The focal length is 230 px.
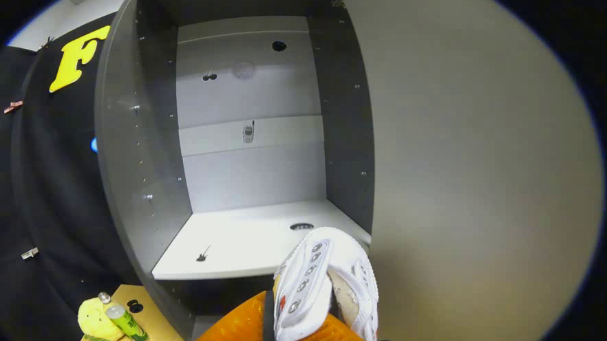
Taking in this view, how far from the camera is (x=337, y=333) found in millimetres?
77

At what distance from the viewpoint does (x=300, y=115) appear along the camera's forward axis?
52.4cm

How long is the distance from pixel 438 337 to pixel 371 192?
250 millimetres

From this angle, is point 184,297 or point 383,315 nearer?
point 383,315

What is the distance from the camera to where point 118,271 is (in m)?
0.501

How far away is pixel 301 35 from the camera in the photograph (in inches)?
19.49

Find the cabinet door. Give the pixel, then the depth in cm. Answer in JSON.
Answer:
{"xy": [474, 181], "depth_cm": 14.7}

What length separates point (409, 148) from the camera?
234 mm

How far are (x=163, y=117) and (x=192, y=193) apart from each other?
0.738 ft

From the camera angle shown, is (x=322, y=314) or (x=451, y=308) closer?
(x=322, y=314)

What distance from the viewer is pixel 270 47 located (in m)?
0.485

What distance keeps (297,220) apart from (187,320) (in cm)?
31.0

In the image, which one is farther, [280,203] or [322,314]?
[280,203]

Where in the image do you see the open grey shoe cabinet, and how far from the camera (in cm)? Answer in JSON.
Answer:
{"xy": [137, 147], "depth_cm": 26.6}

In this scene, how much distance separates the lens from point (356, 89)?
33.0 centimetres

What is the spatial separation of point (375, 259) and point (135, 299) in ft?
2.385

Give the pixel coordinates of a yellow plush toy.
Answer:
[96,322]

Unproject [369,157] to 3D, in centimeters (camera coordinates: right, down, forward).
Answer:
(9.8, -2.3, 32.8)

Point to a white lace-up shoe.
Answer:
[326,281]

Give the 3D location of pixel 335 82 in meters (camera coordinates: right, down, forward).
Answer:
(0.066, -0.200, 0.411)

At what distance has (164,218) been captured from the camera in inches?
12.48

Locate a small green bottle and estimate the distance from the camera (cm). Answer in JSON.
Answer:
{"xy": [126, 322], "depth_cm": 25.8}
